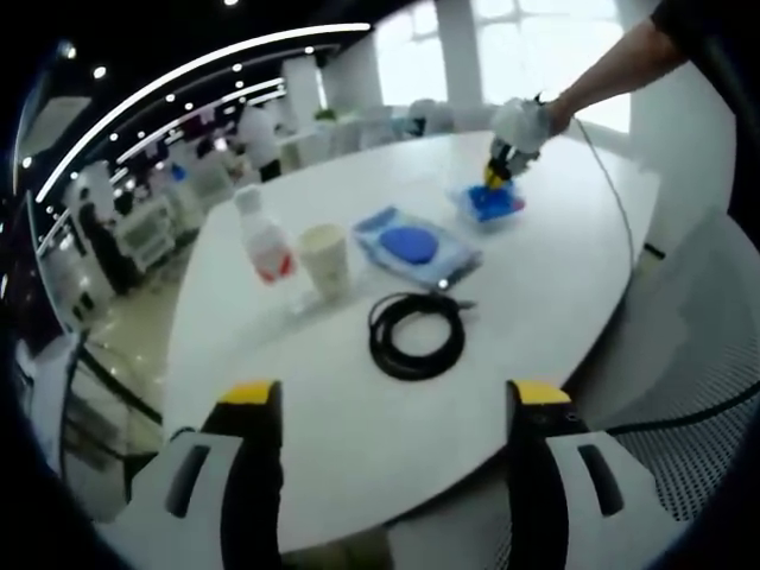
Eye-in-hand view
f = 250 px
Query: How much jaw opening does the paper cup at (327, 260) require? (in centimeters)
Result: 5.5cm
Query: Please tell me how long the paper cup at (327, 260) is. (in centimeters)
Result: 10.1cm
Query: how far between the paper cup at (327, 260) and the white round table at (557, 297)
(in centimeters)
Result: 30.6cm
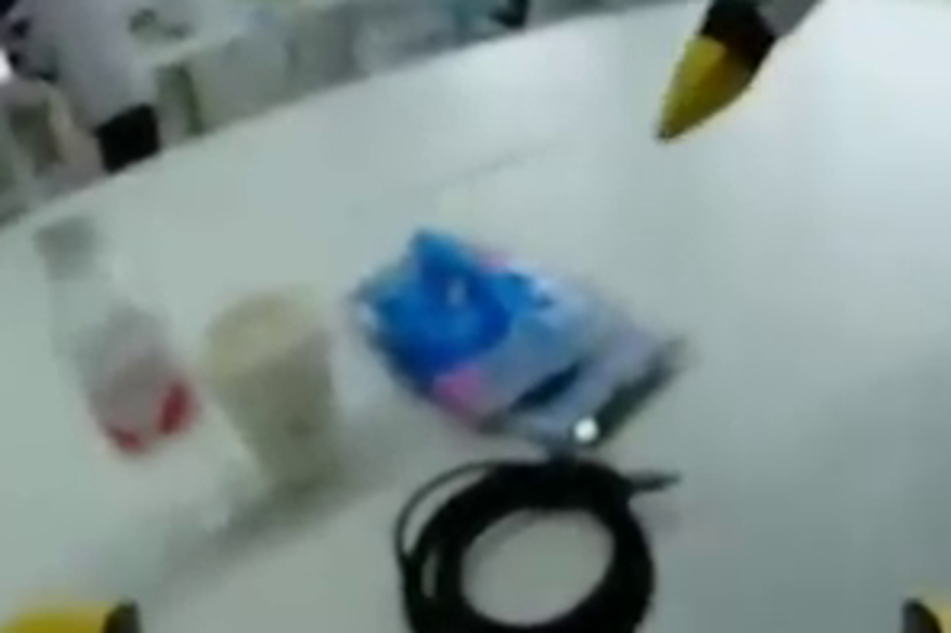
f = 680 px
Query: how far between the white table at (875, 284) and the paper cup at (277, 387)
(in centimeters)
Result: 37.5cm
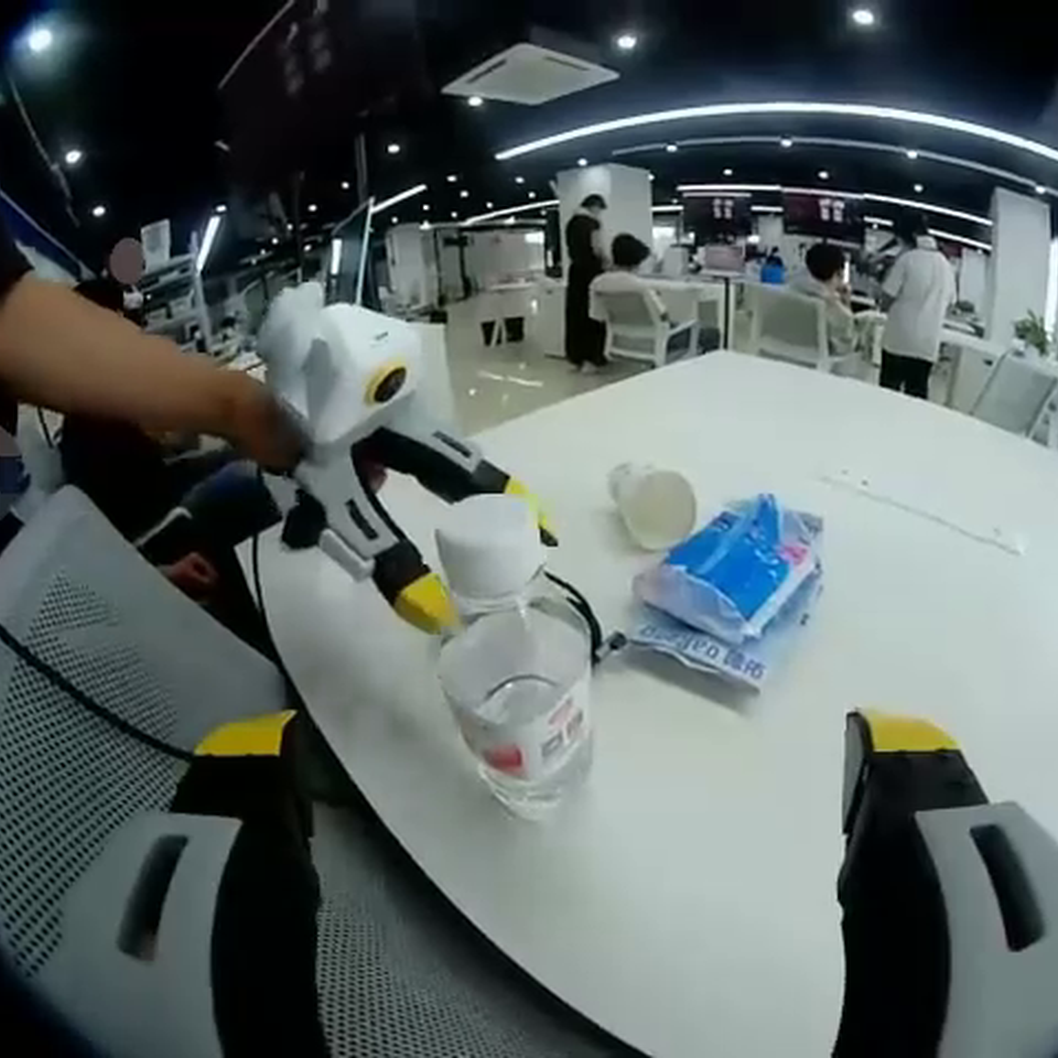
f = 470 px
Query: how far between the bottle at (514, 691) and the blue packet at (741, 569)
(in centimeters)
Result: 22.0cm
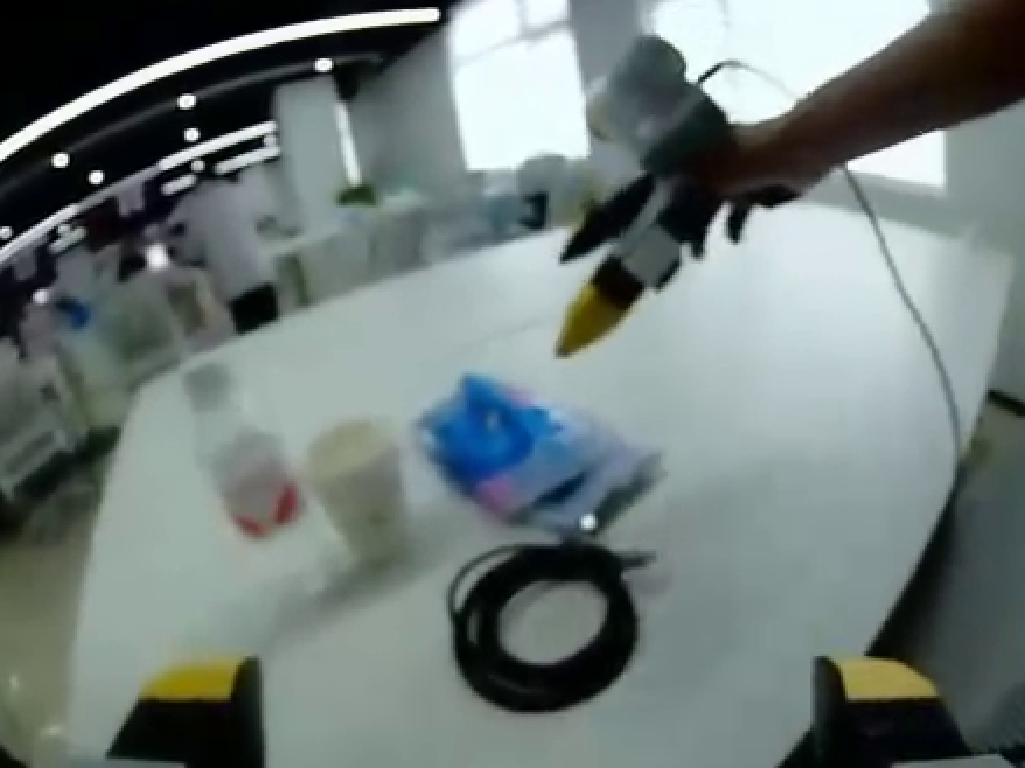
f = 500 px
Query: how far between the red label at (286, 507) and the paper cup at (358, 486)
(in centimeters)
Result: 4.9cm
